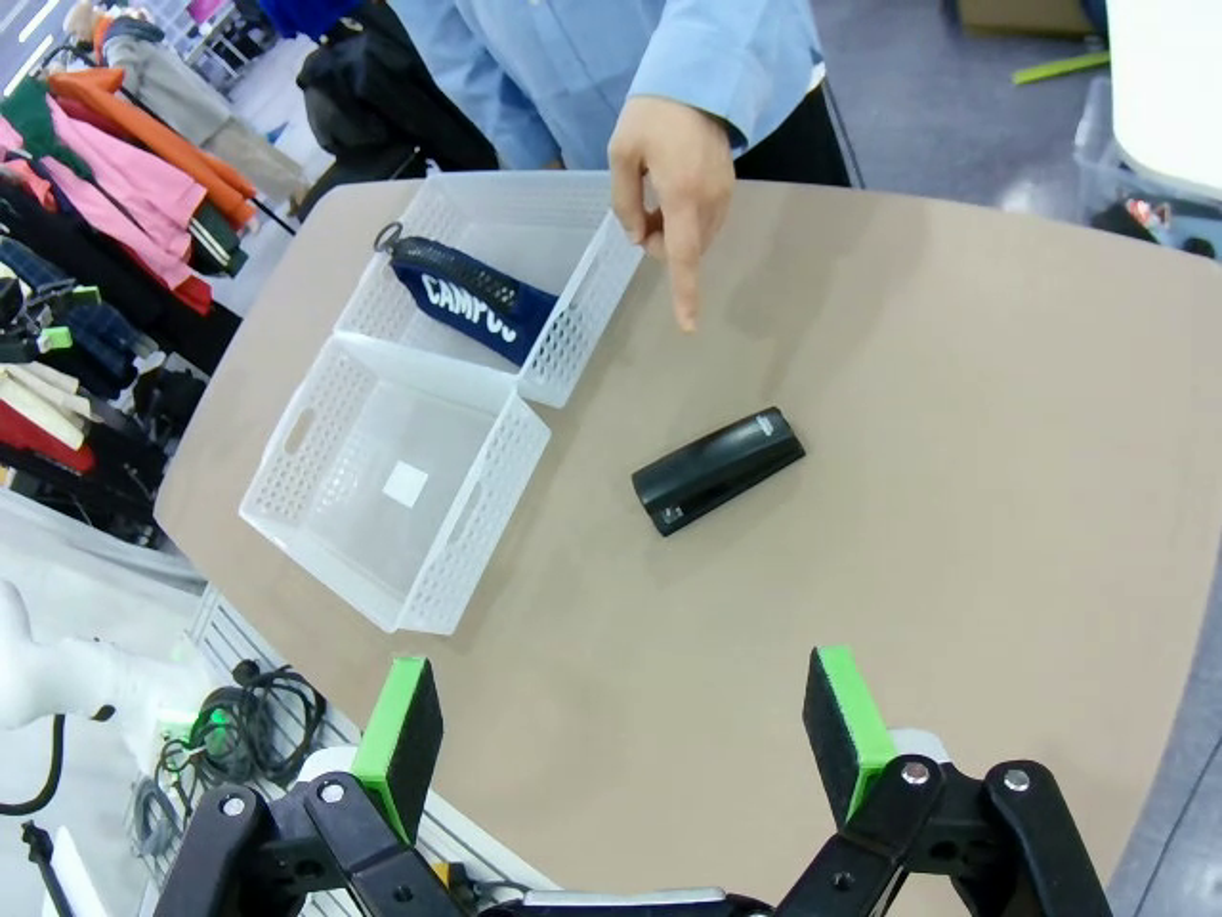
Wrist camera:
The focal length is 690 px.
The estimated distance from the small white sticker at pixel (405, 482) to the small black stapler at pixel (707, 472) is 32.4 cm.
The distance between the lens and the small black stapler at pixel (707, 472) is 45.6 cm.
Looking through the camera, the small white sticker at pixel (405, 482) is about 64.7 cm away.
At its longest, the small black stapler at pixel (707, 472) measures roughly 11.1 cm.
